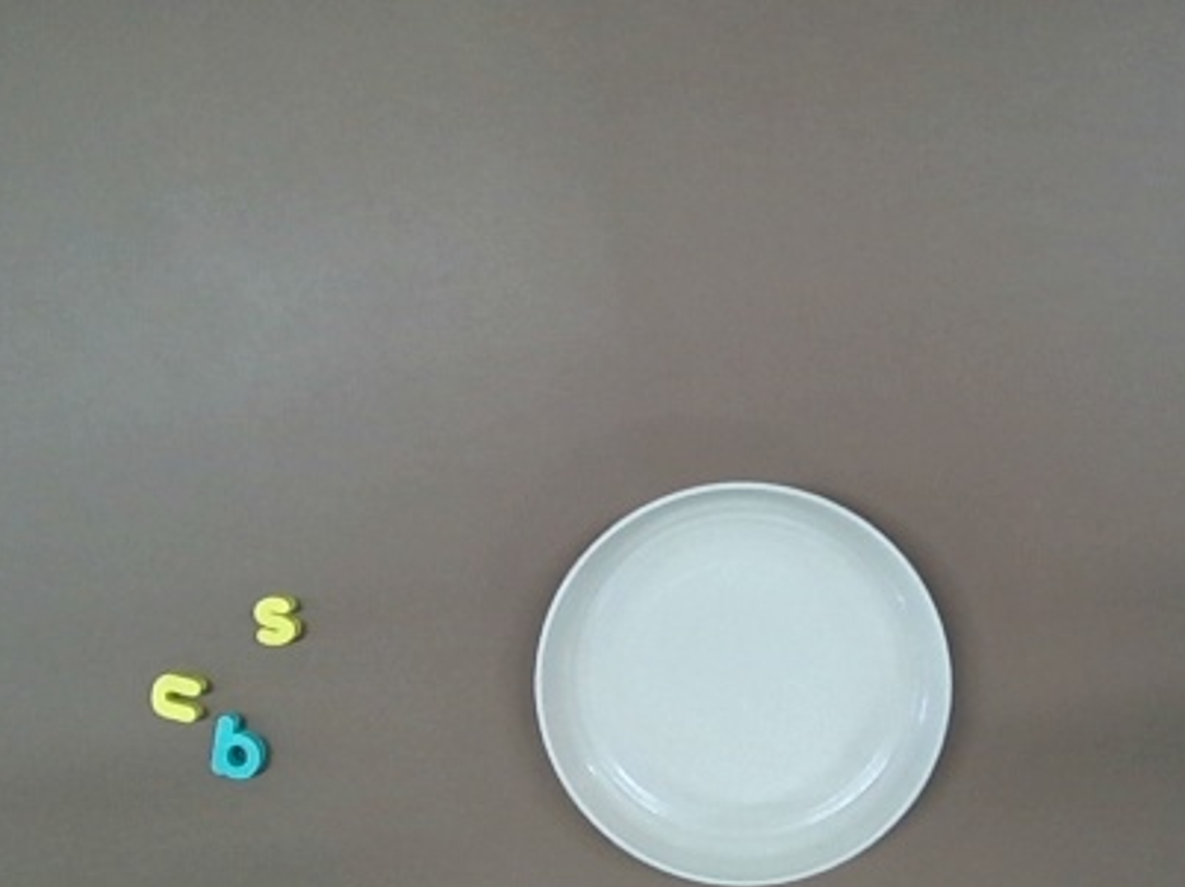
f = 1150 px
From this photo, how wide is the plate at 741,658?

19.9 centimeters

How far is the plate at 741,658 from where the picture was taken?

56.4 centimeters

